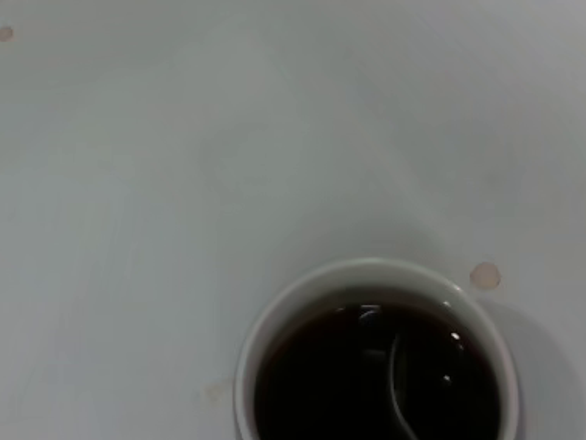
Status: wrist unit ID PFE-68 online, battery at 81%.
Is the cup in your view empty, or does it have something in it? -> It has a dark liquid in it.
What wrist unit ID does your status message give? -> The wrist unit ID is PFE-68.
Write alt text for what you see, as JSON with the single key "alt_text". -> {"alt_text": "A white cup of dark liquid seen from above on a pale surface with a few small brownish spots."}
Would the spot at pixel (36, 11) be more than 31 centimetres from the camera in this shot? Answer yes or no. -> yes
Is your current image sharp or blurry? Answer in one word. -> Blurry
